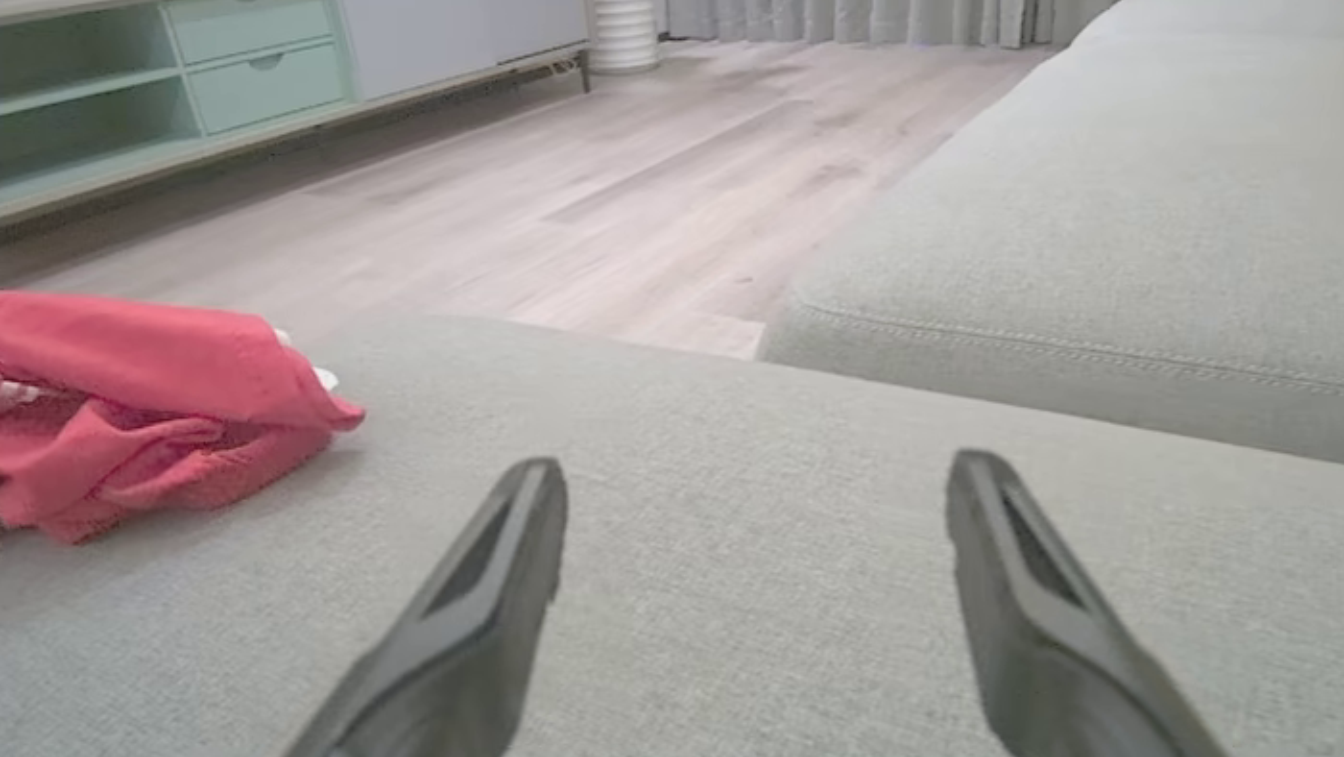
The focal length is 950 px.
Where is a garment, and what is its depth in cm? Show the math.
Location: (24, 425)
Edges: (7, 290), (75, 543)
Apparent size = sqrt((75 - 7)**2 + (543 - 290)**2) = 262 px
Physical size ~ 10.8 cm
Depth = focal length * physical size / apparent size = 950 * 10.8 / 262 = 39.2 cm
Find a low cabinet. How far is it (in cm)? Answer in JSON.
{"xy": [166, 75], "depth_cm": 201.1}
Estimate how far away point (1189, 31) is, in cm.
142.0
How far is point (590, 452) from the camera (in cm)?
41.7
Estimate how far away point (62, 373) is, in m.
0.376
